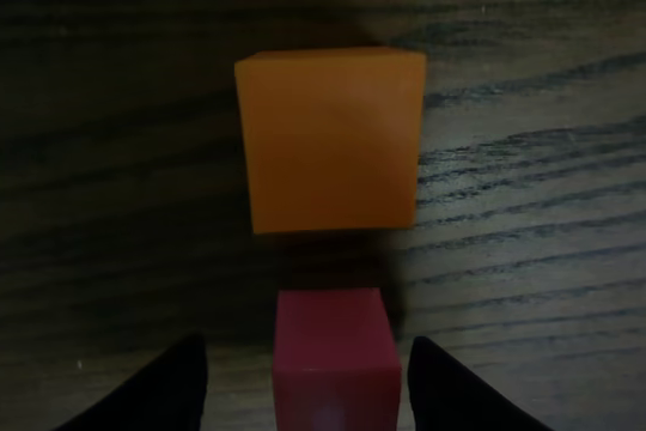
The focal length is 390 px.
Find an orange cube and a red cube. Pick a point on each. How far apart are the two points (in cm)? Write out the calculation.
Orange cube: pixel (329, 137), depth ≈ 5.6 cm
Red cube: pixel (335, 357), depth ≈ 7.9 cm
Offset in the image plane ≈ 4.0 cm
Depth offset = 7.9 − 5.6 = 2.3 cm
Straight-line distance = √(offset in the image plane² + depth offset²) = √(4.0² + 2.3²) = 4.6 cm
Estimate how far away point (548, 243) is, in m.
0.094
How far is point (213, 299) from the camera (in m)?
0.100
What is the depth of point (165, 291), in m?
0.099
